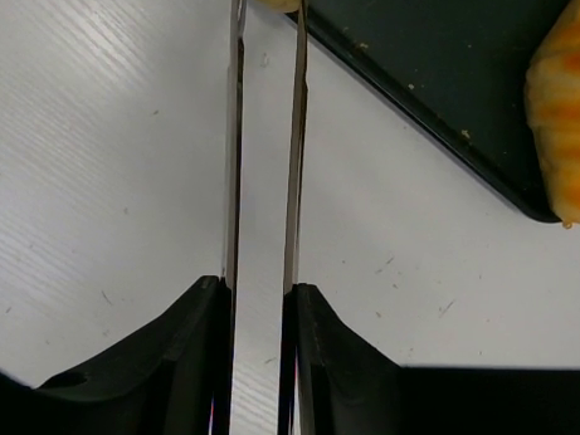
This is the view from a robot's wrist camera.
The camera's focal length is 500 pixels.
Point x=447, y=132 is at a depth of 31.1 cm.
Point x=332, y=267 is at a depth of 32.6 cm.
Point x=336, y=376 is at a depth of 7.6 cm.
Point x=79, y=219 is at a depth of 27.8 cm.
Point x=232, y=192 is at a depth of 29.5 cm.
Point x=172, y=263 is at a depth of 29.9 cm.
